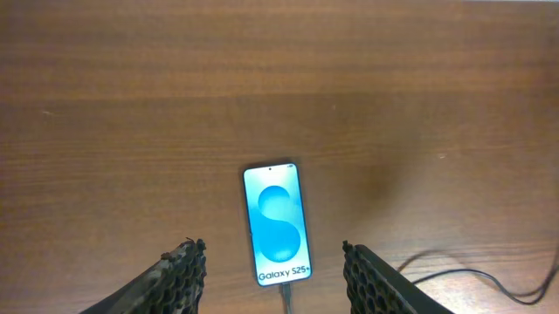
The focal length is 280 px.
Tell me the width of the phone in the real world. Roughly is fine. Tell me briefly.
Around 7cm, I'd say.
Guess the length of the phone. Roughly is fine. Tell me briefly.
close to 16cm
